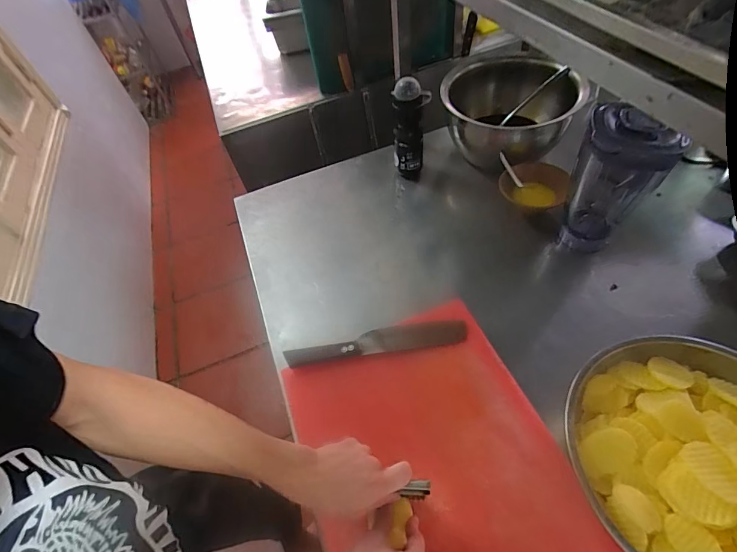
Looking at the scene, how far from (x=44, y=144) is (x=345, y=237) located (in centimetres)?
166.0

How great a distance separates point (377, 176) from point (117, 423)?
0.856 m

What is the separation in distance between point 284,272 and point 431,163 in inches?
22.16

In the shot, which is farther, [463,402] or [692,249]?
[692,249]

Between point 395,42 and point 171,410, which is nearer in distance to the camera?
point 171,410

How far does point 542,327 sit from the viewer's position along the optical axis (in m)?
0.716

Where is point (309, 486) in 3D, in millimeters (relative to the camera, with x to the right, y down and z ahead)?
(-64, 229, 411)

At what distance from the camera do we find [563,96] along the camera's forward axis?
3.291 feet

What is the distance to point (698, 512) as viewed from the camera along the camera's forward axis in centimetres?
40.7

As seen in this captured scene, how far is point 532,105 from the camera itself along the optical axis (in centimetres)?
104.0

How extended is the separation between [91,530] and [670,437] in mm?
601

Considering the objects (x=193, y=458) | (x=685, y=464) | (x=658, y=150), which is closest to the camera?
(x=193, y=458)

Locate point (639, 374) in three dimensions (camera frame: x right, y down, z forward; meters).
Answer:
(0.382, 0.138, 0.534)

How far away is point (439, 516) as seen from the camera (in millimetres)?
518

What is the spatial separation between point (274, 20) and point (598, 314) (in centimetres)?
176.4

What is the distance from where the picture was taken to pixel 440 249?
2.826 ft

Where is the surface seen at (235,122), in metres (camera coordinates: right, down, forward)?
(-0.471, -0.546, 1.342)

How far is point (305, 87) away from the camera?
159.9 cm

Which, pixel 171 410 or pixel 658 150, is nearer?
pixel 171 410

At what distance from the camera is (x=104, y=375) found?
36.6cm

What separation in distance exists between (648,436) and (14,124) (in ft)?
7.482

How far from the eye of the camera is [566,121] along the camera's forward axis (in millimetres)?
881

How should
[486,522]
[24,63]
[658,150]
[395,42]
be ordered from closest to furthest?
[486,522] → [658,150] → [395,42] → [24,63]
